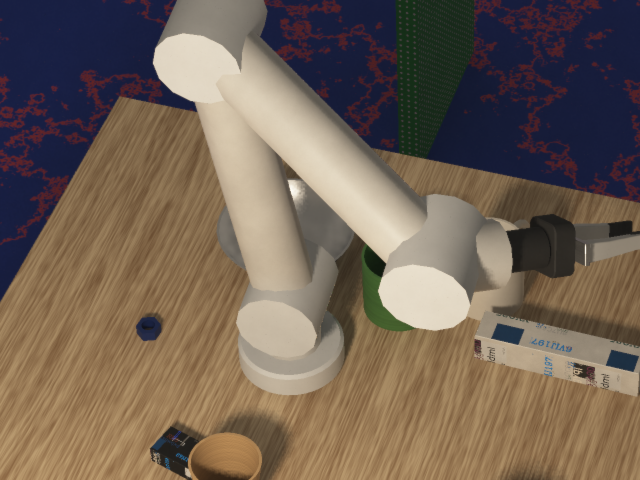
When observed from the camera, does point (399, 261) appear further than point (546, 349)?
No

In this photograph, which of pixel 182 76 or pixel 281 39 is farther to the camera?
pixel 281 39

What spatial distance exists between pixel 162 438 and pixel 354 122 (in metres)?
1.83

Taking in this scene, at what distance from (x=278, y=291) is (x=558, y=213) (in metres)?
0.45

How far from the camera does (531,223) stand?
8.399 feet

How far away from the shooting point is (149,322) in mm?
2918

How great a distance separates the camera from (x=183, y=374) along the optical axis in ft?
9.42

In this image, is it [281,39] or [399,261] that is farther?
[281,39]

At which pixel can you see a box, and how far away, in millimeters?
(559,353), 2817 millimeters

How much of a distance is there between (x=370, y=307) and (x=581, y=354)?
0.26 meters

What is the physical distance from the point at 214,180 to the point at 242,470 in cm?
49.9

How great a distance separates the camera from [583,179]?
4.40 m

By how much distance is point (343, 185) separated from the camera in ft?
8.14

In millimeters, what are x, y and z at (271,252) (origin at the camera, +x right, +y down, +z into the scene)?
(-54, 14, 2712)

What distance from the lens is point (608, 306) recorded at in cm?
292.0

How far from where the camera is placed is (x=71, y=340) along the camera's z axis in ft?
9.57

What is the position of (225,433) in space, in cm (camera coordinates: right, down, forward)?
(-10.4, 21.3, 270.4)

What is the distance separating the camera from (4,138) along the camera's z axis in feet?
14.89
